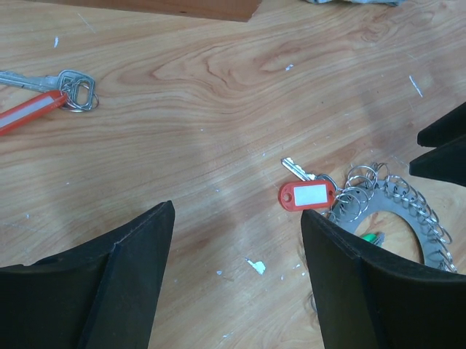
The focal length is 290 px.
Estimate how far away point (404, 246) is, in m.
0.253
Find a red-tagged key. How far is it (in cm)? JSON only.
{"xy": [46, 102], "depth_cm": 15.6}
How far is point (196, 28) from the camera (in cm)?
20.7
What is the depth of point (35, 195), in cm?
15.4
